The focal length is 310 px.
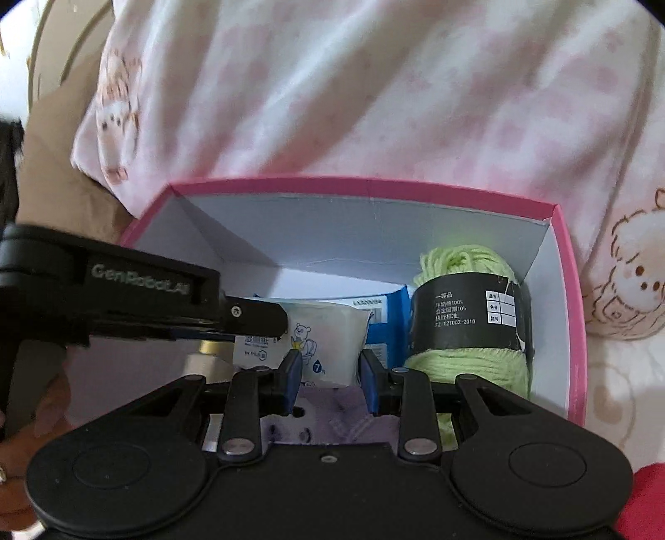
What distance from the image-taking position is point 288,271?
11.03 inches

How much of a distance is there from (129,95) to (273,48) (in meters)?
0.15

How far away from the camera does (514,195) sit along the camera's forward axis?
0.14 m

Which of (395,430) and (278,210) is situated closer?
(395,430)

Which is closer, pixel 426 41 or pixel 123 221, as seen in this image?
pixel 426 41

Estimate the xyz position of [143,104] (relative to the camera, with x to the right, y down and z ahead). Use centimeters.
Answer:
(-15.9, -15.7, 19.7)

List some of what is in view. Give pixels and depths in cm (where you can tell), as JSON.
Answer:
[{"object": "packet", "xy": [328, 332], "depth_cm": 14.0}, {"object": "purple plush toy", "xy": [332, 416], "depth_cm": 17.2}, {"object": "box", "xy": [576, 323], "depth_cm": 10.4}, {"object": "brown pillow", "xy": [53, 166]}, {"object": "green yarn ball", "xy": [469, 315], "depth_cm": 14.7}]

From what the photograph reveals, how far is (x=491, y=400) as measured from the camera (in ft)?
0.25

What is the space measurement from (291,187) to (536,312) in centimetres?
17.2

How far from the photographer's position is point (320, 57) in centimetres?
15.4

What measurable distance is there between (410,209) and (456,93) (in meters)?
0.08

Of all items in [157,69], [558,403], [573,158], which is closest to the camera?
[558,403]

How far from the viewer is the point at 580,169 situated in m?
0.13

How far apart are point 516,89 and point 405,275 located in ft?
0.51

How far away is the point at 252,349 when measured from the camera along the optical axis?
0.17 m

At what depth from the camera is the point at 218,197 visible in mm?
221

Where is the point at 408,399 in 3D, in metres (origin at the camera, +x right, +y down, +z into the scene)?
(0.022, 0.030, 0.078)

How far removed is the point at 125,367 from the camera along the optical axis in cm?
20.5
